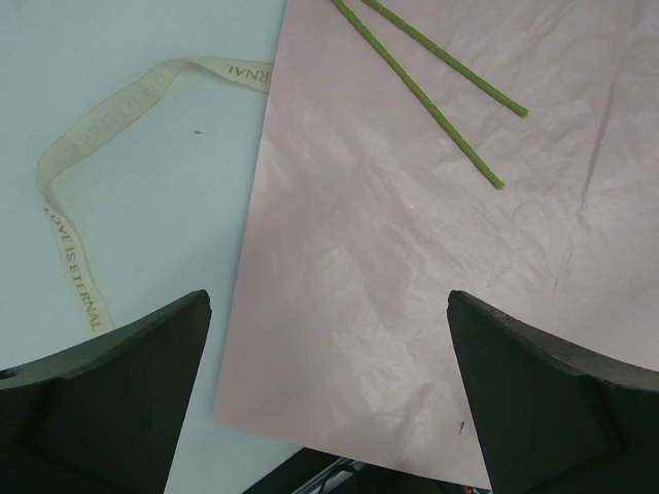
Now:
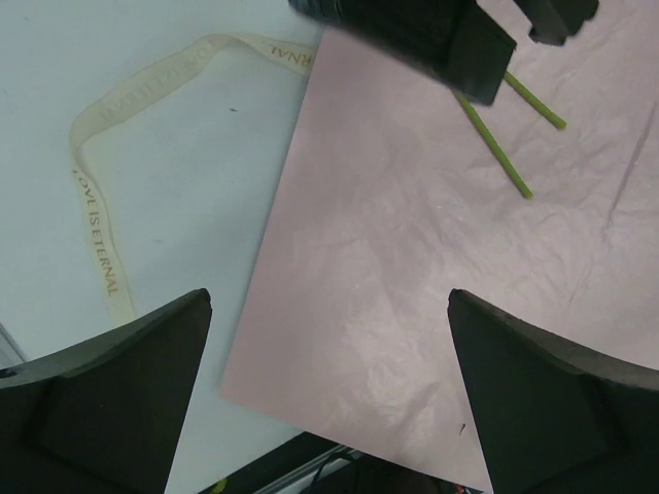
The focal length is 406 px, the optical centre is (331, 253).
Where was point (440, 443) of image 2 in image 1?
[441, 444]
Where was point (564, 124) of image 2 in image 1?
[526, 111]
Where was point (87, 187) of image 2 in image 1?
[60, 224]
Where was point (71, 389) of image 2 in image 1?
on the gripper
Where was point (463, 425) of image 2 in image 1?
[462, 424]
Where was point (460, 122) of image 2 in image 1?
[423, 120]
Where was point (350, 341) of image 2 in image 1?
[339, 350]
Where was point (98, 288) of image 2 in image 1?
[81, 324]
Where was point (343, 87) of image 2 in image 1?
[303, 98]
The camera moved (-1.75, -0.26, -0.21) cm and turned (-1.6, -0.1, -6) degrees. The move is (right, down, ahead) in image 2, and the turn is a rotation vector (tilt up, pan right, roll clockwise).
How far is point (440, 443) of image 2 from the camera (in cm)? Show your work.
Same point in image 1: (441, 444)
Lens distortion: small
Without the rotation = (441, 444) rotated by (1.6, 0.1, 6) degrees = (421, 441)
Disparity in x = 421 - 440 = -19 px
Pixels from centre = 421 - 331 = 90 px
Depth = (focal length * move right - pixels from centre * move ahead) / disparity = (406 * (-1.75) - 90 * (-0.21)) / (-19) = (-710.5 - (-18.9)) / (-19) = -691.6 / (-19) = 36.4 cm
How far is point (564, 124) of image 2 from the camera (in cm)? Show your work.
Same point in image 1: (526, 111)
Lens distortion: small
Without the rotation = (526, 111) rotated by (1.6, 0.1, 6) degrees = (543, 120)
Disparity in x = 543 - 564 = -21 px
Pixels from centre = 543 - 331 = 212 px
Depth = (focal length * move right - pixels from centre * move ahead) / disparity = (406 * (-1.75) - 212 * (-0.21)) / (-21) = (-710.5 - (-44.52)) / (-21) = -665.98 / (-21) = 31.7 cm
